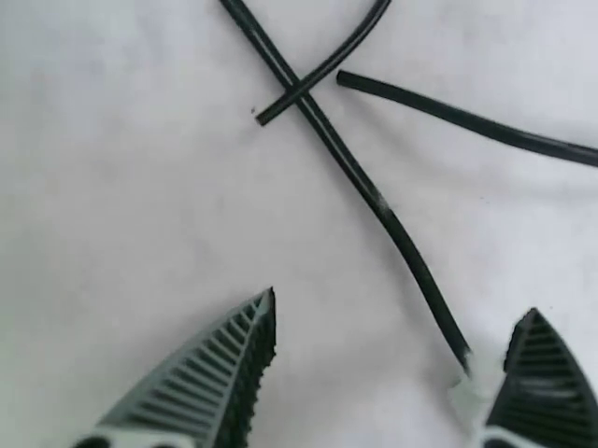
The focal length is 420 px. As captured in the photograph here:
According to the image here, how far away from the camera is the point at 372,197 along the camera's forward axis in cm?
13.2

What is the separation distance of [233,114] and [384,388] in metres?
0.11

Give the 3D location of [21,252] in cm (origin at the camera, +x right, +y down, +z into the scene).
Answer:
(-8.8, 0.8, 13.3)

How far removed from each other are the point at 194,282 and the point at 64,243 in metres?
0.04

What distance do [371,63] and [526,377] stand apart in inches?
3.68

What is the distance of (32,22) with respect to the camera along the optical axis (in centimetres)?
12.0

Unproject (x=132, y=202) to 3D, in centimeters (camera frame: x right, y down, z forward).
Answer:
(-5.3, -0.7, 13.2)

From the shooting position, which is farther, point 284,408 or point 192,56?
point 284,408

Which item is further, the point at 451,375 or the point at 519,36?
the point at 451,375

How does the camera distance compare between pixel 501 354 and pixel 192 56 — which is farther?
pixel 501 354

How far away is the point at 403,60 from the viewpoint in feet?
0.42

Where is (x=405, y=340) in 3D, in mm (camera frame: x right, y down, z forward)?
(37, 40, 148)

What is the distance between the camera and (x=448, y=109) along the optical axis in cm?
12.7

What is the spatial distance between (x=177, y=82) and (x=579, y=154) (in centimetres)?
12.3

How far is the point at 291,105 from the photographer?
12.9 cm

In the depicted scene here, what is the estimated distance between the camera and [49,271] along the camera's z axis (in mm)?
135

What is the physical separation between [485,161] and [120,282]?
0.408 feet

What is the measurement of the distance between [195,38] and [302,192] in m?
0.06

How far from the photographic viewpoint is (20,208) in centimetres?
13.0

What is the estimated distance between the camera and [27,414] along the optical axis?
5.69 inches

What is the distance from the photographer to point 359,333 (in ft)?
0.48
